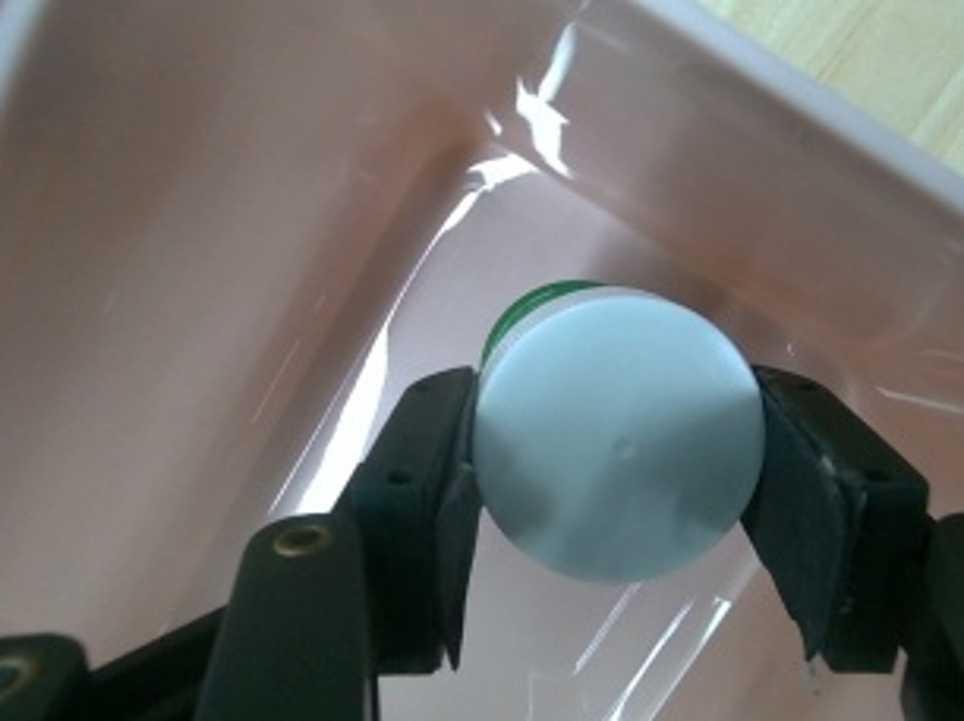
Q1. Width of the pale grey cap please.
A1. 3.7 cm.

Q2. Depth reading at the pale grey cap?
A2. 8.3 cm.

